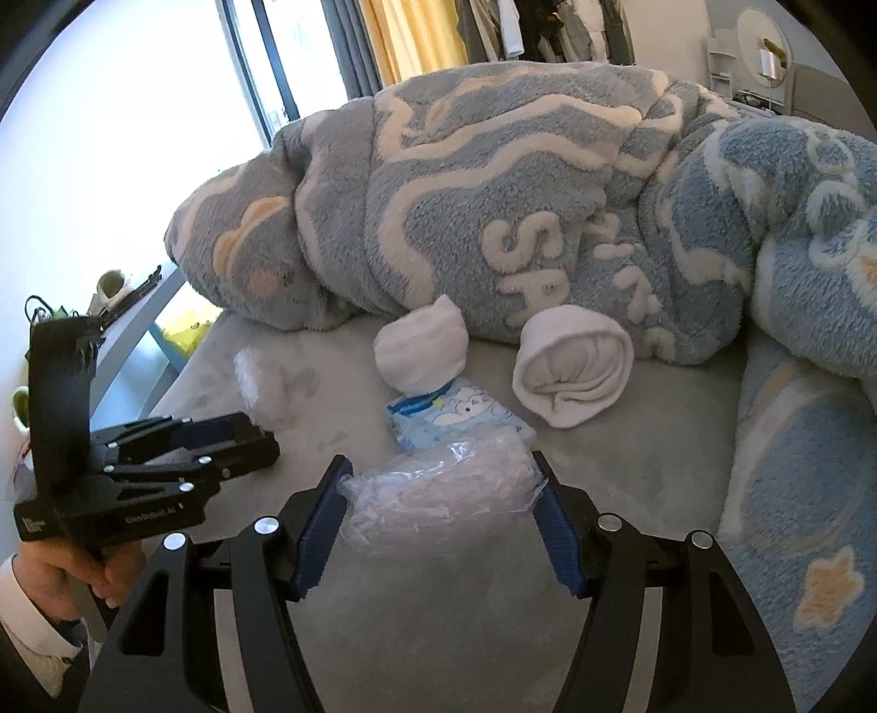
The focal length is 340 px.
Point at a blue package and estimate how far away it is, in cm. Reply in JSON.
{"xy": [458, 407], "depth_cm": 18.7}
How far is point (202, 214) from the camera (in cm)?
20.5
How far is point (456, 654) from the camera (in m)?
0.101
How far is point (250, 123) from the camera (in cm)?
146.9
